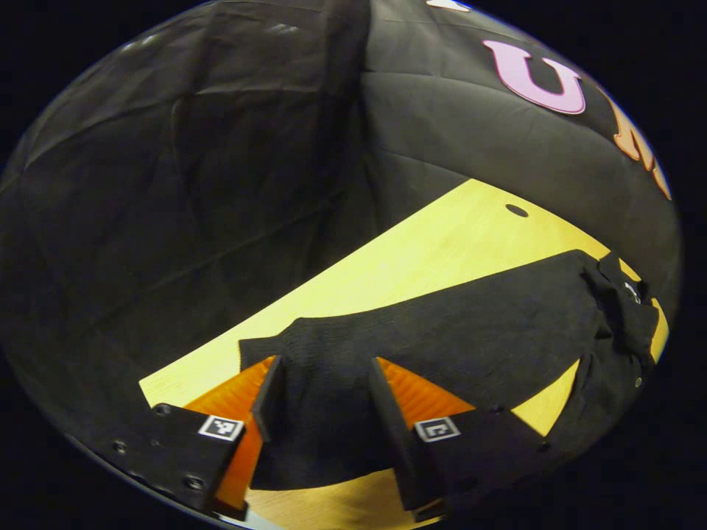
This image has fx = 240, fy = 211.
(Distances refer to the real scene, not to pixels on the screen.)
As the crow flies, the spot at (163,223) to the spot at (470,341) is 43.8 centimetres.
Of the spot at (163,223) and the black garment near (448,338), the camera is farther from the spot at (163,223).
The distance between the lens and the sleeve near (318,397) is 11.6 centimetres.
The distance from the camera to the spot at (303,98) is 38.9 centimetres.
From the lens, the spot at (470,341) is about 15.4 centimetres away.
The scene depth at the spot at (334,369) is 13.3 centimetres.
